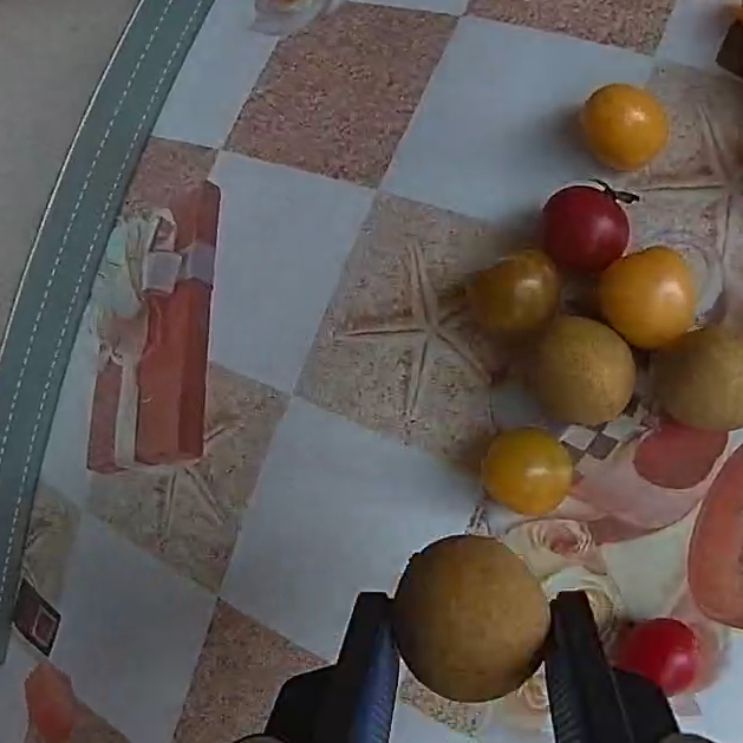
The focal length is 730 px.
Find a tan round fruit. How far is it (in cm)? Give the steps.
Pixel: (469, 606)
Opposite edges: (471, 535), (471, 702)
Apparent size = 702 - 535 = 167 px
True size ≈ 2.7 cm
Distance = focal length * true size / apparent size = 730 * 2.7 / 167 = 11.8 cm
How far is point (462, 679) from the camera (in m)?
0.109
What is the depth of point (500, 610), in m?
0.108
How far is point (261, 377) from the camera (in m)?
0.212
